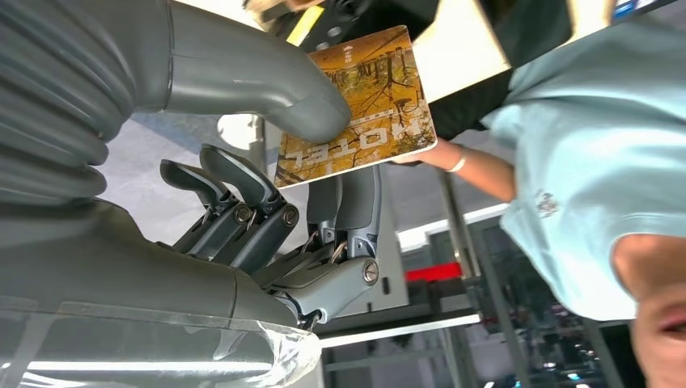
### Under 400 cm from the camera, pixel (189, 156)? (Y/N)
Y.

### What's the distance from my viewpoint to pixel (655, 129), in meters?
It's about 0.454 m away.

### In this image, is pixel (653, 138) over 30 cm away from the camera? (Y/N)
Y.

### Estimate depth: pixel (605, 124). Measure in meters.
Estimated at 0.497 m.

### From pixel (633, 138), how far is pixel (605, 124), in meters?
I'd say 0.039 m.

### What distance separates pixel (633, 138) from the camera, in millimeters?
473 mm, roughly.

